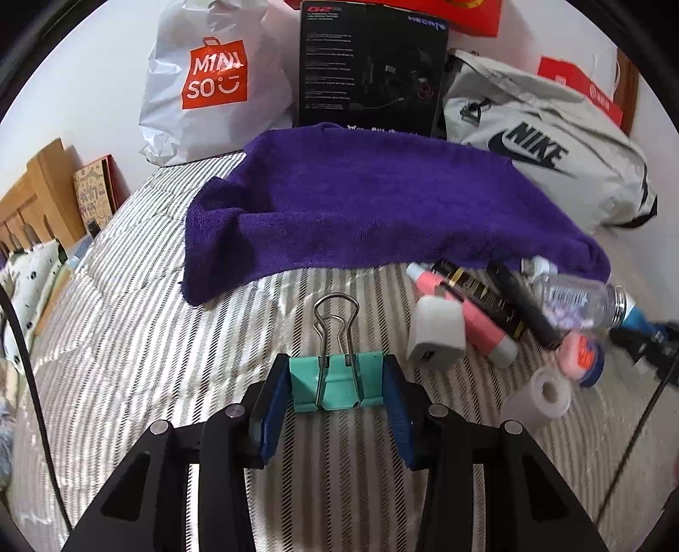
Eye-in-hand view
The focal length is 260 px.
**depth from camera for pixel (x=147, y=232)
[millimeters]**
about 199 millimetres

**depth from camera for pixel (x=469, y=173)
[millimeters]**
about 284 millimetres

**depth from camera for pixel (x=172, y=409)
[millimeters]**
about 106 millimetres

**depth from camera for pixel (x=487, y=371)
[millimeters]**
about 126 millimetres

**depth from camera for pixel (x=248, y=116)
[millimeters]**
about 265 millimetres

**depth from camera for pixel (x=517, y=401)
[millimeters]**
about 100 millimetres

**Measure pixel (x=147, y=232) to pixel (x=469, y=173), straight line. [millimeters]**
about 382 millimetres

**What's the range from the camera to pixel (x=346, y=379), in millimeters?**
about 109 millimetres

